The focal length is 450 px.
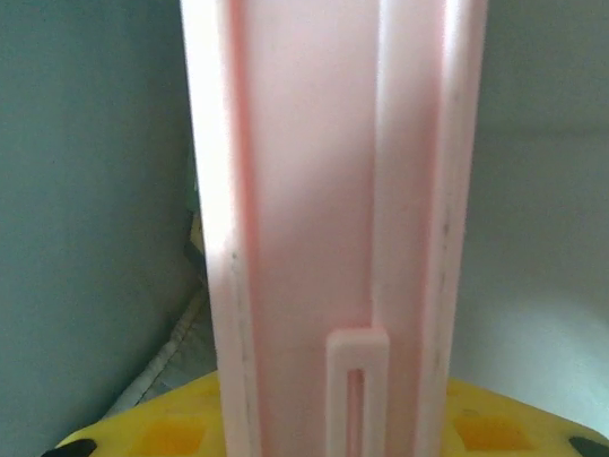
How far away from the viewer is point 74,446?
0.207ft

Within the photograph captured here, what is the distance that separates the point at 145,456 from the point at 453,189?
0.055m

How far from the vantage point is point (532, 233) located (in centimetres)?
17.5

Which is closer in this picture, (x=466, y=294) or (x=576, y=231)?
(x=576, y=231)

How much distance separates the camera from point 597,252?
0.153m

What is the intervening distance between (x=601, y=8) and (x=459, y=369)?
0.526 ft

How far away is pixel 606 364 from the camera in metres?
0.152

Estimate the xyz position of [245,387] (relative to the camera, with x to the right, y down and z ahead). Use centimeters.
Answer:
(-0.7, 1.9, 5.4)

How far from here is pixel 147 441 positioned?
0.067m

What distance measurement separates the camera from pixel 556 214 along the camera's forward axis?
165 mm

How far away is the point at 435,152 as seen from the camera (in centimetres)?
4.8

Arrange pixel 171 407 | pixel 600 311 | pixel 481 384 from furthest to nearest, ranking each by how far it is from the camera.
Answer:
1. pixel 481 384
2. pixel 600 311
3. pixel 171 407

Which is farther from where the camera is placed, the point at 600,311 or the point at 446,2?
the point at 600,311

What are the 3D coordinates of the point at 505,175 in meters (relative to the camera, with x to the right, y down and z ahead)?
(0.084, -0.022, 0.184)

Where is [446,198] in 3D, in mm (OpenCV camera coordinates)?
(16, -3, 49)

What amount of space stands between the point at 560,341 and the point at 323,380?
150mm

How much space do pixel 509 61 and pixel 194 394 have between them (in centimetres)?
17.4

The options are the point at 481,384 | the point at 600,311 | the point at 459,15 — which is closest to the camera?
the point at 459,15

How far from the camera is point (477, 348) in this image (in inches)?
8.00

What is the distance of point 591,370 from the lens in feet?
0.515

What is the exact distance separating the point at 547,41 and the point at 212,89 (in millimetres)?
166

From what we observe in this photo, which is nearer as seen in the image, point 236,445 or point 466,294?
point 236,445
